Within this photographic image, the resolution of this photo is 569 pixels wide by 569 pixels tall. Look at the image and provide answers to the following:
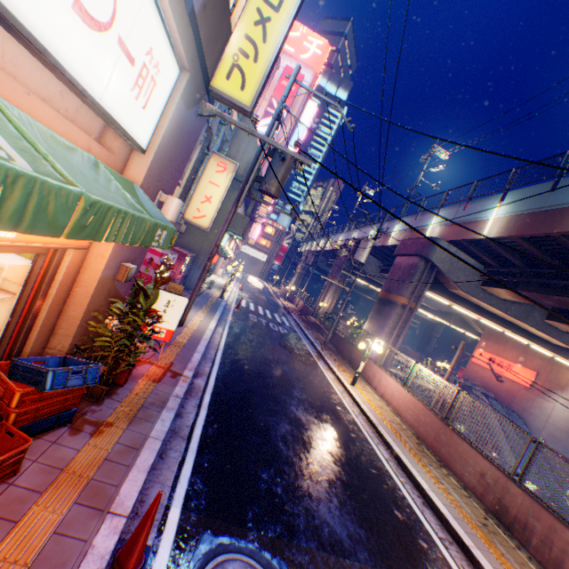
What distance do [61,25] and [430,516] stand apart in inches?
378

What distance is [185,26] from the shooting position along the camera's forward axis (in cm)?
354

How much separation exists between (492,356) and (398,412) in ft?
80.3

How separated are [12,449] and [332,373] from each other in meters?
12.3

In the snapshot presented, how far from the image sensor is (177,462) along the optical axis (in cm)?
459

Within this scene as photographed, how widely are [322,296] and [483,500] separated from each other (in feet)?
83.1

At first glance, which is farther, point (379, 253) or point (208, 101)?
point (379, 253)

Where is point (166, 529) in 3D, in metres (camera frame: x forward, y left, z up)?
(3.54, 1.47, -3.05)

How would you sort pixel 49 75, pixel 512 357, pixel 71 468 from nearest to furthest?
pixel 49 75 < pixel 71 468 < pixel 512 357

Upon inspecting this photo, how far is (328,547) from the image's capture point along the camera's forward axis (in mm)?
4359

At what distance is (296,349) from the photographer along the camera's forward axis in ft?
51.0

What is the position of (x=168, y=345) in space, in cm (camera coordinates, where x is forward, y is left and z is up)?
(818, 334, -175)

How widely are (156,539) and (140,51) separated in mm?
5601

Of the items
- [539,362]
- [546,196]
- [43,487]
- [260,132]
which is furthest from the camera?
[260,132]

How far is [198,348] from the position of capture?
900 centimetres

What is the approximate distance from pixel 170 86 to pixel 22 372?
426 cm

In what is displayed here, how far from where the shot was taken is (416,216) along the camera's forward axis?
2205 centimetres

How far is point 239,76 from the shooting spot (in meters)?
5.20

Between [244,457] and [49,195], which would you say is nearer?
[49,195]

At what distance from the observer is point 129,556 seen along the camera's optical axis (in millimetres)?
2936

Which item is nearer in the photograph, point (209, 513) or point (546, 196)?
point (209, 513)

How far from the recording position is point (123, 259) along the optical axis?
4.86 m

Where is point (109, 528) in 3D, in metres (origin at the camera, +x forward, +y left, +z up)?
(3.07, 1.89, -2.64)
